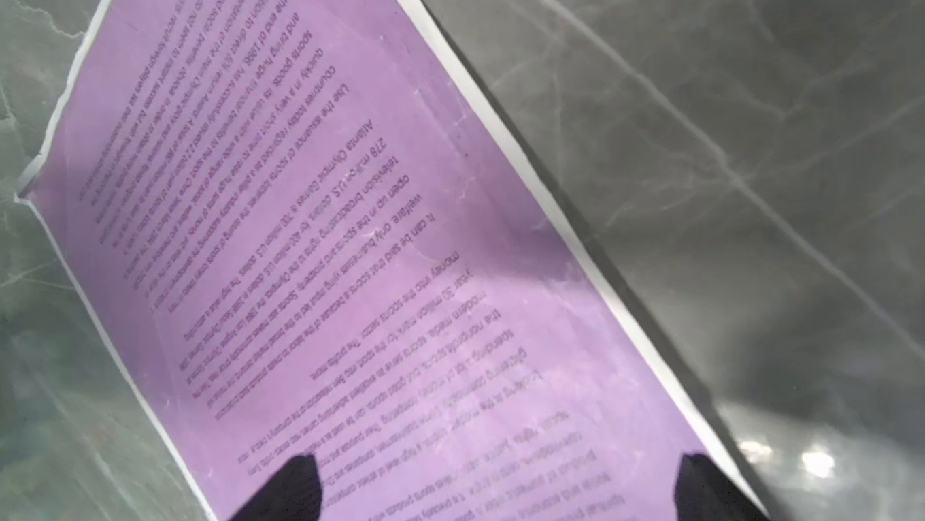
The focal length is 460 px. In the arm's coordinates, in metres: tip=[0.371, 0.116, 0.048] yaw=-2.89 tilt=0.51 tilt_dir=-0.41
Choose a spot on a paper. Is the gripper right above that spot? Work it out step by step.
Paper: pixel (339, 280)
Spot straight below the gripper: (542, 387)
Error right in the image ≈ -0.072 m
Error up in the image ≈ 0.022 m
Image right, in the arm's axes = (cos(yaw), sin(yaw)) = (cos(-2.89), sin(-2.89)) = (-0.969, -0.249)
Image up, in the arm's axes = (-sin(yaw), cos(yaw)) = (0.249, -0.969)
Move = error right × image right + error up × image up = -0.072 × (-0.969, -0.249) + 0.022 × (0.249, -0.969) = (0.075, -0.003) m
Goal = tip + move = (0.371, 0.116) + (0.075, -0.003) = (0.446, 0.113) m
Length of the move = √(0.075² + (-0.003)²) = 0.075 m
Lined up (within 0.02 m)? 0.075 ≥ 0.02, so no
